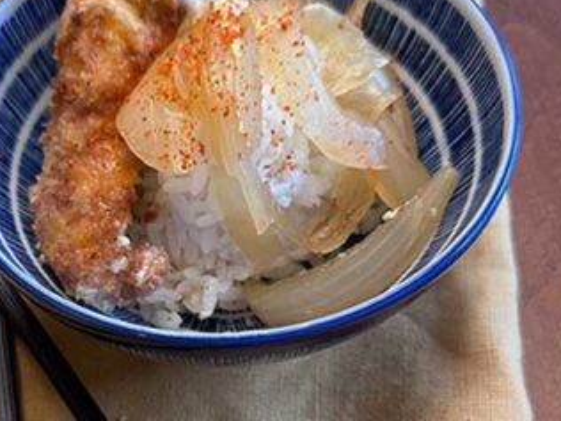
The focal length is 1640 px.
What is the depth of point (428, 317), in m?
0.420
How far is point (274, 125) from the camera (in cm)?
41.5
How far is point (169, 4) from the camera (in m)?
0.431
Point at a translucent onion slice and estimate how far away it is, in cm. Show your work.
Pixel: (235, 118)
Edge pixels: (226, 27), (258, 233)
Apparent size = sqrt((258 - 226)**2 + (233 - 27)**2) = 208 px
Actual size ~ 5.2 cm
Distance = focal length * actual size / apparent size = 1640 * 5.2 / 208 = 41.0 cm
